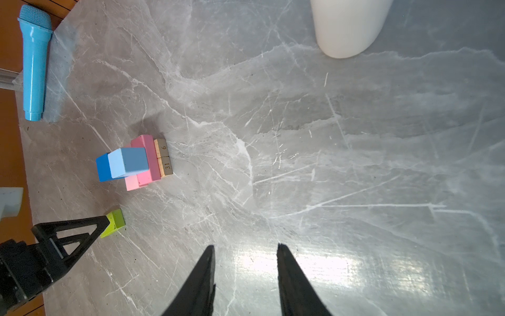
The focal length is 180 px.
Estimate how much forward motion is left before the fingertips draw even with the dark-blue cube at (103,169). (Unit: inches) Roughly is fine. approximately 5 in
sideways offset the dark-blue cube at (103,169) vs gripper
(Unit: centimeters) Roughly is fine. left: 18 cm
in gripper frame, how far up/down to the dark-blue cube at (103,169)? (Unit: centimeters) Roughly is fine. down: 3 cm
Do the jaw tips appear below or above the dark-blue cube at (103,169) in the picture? below
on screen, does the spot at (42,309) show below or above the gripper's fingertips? below
